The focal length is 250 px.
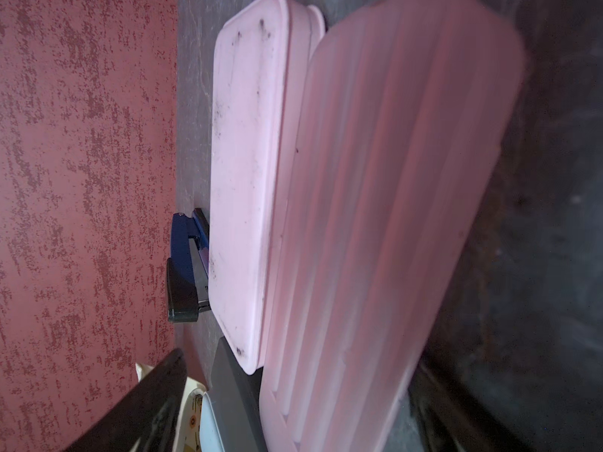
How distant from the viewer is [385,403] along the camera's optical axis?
90mm

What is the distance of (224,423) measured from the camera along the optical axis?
214mm

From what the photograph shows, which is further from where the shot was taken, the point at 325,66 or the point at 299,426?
the point at 299,426

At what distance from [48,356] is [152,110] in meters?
0.495

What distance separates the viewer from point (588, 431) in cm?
6.4

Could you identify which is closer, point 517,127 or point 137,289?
point 517,127

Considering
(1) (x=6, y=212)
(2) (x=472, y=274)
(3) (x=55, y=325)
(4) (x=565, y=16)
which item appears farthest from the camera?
(3) (x=55, y=325)

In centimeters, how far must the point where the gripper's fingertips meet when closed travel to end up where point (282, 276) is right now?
4.5

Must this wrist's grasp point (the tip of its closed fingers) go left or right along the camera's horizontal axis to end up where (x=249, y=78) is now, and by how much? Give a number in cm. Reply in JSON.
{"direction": "left", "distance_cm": 2.3}

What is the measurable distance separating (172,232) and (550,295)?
0.986 ft

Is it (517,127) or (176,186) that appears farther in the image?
(176,186)

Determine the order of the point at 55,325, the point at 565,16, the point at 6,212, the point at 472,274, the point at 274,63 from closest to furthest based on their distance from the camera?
the point at 565,16 → the point at 472,274 → the point at 274,63 → the point at 6,212 → the point at 55,325

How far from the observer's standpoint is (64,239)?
418 millimetres

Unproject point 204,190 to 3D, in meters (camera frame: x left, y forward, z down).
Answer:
(0.120, 0.308, -0.041)

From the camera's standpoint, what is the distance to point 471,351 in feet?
0.272

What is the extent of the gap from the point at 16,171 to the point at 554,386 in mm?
567

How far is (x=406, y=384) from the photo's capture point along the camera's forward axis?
88 millimetres

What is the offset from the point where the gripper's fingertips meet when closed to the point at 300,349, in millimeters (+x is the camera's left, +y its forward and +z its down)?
(-3, 25, 6)

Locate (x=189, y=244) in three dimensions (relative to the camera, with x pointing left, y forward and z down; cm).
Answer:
(12.4, 27.6, 1.9)

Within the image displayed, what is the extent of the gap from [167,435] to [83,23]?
47.8 cm

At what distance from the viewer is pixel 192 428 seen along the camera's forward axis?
328mm

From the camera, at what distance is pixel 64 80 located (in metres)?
0.340

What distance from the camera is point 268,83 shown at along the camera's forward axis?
0.112m

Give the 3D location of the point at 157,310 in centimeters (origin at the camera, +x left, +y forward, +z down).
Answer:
(33.8, 58.3, 18.4)

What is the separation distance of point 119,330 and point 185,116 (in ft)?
1.545

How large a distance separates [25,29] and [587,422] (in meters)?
0.555

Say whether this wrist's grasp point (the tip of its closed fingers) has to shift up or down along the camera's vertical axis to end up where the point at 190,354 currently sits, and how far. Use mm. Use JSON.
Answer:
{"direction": "down", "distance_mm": 168}
